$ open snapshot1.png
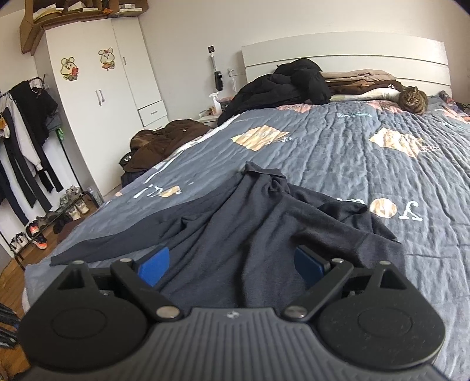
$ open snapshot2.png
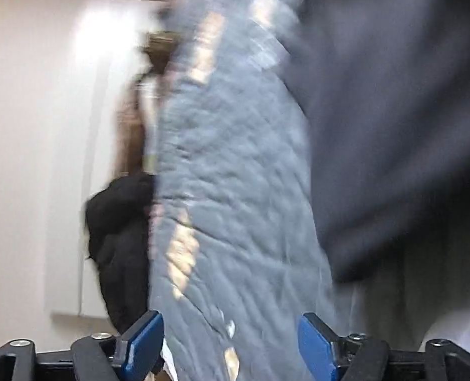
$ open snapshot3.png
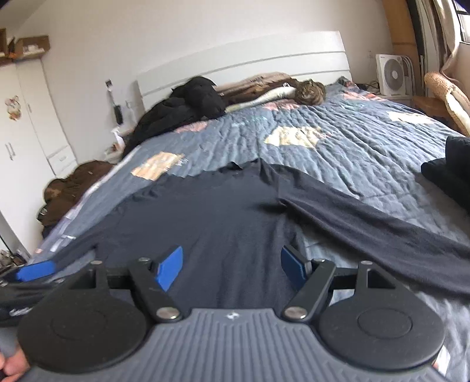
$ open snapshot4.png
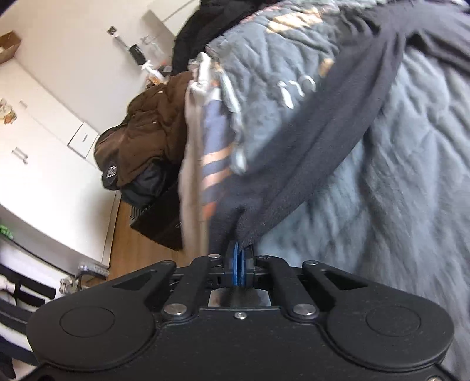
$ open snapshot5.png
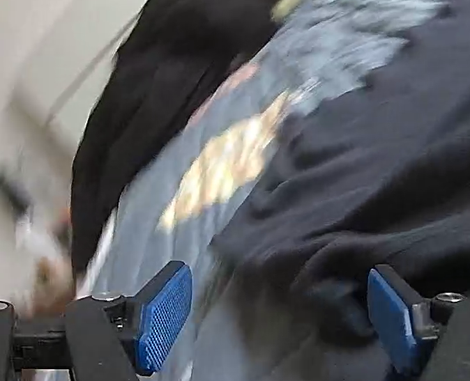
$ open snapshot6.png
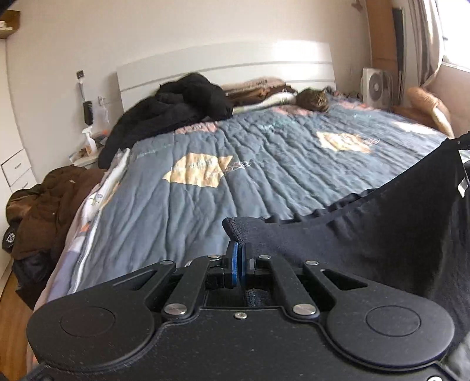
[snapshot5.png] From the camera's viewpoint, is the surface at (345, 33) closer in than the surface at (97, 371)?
No

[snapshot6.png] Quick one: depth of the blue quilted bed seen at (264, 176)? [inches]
~22.7in

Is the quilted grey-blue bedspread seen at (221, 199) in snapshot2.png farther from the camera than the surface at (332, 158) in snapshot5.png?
Yes

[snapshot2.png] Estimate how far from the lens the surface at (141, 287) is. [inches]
~54.1in

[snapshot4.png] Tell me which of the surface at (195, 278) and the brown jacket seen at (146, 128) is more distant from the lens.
The brown jacket seen at (146, 128)

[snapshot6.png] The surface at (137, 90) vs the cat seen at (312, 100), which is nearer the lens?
The cat seen at (312, 100)

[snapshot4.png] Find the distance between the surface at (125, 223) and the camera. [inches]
~54.5in

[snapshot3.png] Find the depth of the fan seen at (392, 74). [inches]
~44.0in

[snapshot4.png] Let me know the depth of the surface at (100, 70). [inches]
~51.7in

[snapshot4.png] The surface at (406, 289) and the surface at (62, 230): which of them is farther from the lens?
The surface at (62, 230)

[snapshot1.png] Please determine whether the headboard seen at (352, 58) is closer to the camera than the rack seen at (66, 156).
Yes

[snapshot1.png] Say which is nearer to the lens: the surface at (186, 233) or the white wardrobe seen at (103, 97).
The surface at (186, 233)

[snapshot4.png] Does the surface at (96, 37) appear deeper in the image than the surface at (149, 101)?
Yes

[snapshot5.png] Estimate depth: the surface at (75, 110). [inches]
~62.5in

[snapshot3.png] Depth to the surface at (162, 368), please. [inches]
~1.4in

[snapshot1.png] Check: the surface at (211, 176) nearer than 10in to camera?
No

